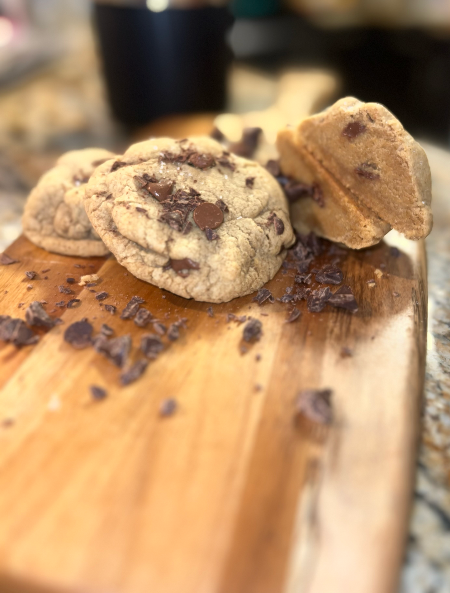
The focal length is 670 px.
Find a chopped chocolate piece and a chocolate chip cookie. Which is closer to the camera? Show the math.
Chopped chocolate piece: pixel (315, 405), depth: about 19.4 cm
Chocolate chip cookie: pixel (191, 217), depth: about 23.3 cm
Depths: 19.4 < 23.3
Closer to the camera: chopped chocolate piece
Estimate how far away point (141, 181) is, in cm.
23.5
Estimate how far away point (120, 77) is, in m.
0.390
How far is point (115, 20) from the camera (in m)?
0.361
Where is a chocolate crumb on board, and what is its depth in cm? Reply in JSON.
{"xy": [114, 348], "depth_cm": 21.1}
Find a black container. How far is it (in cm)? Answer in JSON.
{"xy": [163, 60], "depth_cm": 37.6}
